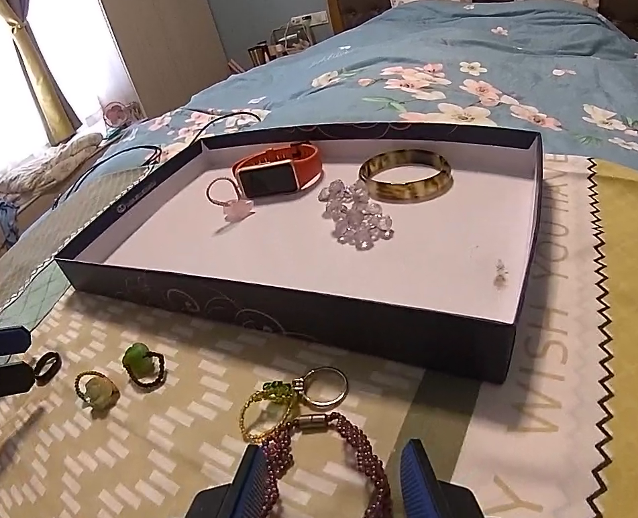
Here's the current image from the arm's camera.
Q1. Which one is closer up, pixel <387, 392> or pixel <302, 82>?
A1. pixel <387, 392>

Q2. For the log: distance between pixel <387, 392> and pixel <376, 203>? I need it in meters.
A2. 0.140

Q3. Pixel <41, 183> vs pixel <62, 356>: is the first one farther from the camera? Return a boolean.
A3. True

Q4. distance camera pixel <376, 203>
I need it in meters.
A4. 0.257

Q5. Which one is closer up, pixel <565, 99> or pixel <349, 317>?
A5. pixel <349, 317>

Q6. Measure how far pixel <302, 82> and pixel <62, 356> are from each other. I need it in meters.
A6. 0.964

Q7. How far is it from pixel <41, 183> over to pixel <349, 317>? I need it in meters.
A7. 2.279

